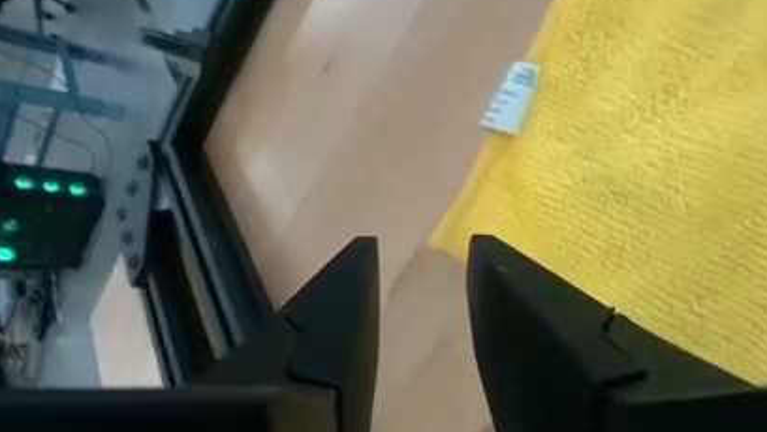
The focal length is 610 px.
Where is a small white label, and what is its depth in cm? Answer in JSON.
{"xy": [510, 98], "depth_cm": 17.0}
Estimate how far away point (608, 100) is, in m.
0.156
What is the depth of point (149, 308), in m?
0.319
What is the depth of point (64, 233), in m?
3.057
